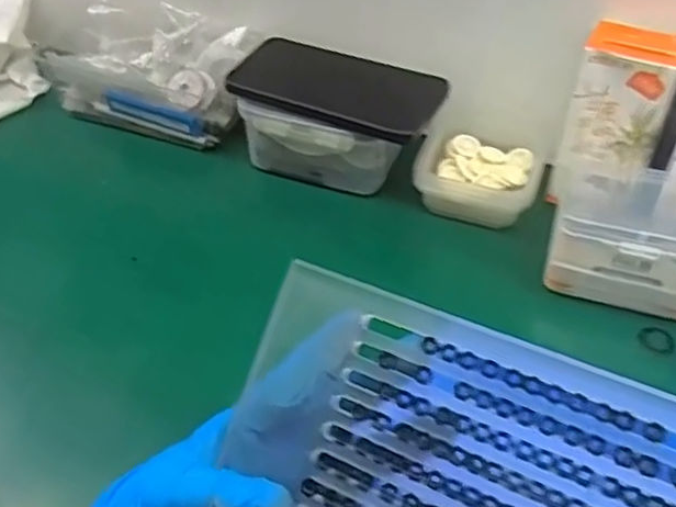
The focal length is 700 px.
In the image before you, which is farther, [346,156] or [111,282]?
[111,282]

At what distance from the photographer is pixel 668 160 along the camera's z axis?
468 mm

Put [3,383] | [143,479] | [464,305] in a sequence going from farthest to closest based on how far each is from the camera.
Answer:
[3,383]
[464,305]
[143,479]

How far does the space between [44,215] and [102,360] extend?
0.474 ft

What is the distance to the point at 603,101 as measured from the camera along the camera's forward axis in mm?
466

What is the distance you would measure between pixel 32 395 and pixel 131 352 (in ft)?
0.311

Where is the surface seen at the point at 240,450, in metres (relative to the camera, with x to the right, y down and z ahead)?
(-0.039, 0.077, 0.281)

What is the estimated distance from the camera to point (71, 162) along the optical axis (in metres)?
0.611

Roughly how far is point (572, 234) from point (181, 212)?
348mm

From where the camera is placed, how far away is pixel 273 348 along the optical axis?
28.0 cm

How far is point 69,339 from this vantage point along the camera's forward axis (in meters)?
0.623

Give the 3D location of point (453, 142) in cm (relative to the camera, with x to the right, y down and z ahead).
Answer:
(8.7, -8.7, 54.8)

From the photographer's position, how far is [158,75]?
23.29 inches

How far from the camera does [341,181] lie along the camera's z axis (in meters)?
0.550

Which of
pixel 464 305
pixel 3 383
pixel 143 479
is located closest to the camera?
pixel 143 479

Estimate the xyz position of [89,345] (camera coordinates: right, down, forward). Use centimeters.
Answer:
(-23.0, 8.4, 63.2)

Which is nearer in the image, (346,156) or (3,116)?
(346,156)

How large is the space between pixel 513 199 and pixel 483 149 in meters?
0.058

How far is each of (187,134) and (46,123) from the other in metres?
0.158

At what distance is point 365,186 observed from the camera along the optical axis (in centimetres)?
54.7

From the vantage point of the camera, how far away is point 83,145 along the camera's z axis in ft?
2.012

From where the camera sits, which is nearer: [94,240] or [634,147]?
[634,147]

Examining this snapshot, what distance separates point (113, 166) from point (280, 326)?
401mm
